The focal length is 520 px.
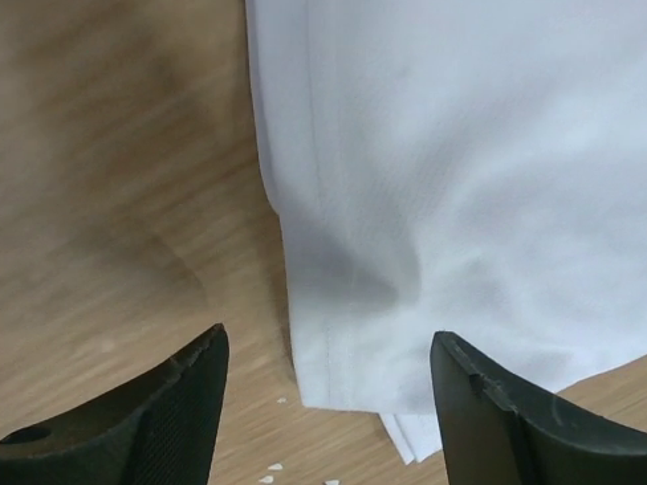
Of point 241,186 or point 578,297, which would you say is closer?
point 241,186

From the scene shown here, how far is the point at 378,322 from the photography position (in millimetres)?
160

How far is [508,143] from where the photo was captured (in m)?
0.144

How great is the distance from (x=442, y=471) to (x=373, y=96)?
0.242 metres

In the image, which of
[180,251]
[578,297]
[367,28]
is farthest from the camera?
[578,297]

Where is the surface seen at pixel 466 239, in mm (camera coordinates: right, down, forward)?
(41, -1, 147)

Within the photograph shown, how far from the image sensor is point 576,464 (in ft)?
0.192

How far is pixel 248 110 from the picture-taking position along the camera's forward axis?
0.125 meters

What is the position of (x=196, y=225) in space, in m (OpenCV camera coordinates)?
(-0.033, -0.004, 0.140)

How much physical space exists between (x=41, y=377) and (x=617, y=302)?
0.190 m

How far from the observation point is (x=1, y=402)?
159 mm

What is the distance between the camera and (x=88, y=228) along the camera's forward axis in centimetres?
13.1

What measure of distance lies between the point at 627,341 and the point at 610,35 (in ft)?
0.347

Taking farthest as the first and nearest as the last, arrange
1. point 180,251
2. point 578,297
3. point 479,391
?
point 578,297
point 180,251
point 479,391

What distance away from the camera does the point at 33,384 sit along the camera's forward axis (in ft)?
0.520

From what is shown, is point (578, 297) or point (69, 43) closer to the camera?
point (69, 43)

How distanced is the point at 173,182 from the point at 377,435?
0.542ft

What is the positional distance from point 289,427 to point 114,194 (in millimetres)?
129

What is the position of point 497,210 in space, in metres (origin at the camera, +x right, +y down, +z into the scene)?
(0.051, -0.009, 0.149)

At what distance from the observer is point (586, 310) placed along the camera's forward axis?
17.4 centimetres

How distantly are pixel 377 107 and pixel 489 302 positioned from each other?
0.244ft

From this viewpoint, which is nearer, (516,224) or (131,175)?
(131,175)

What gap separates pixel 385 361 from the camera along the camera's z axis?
0.563ft
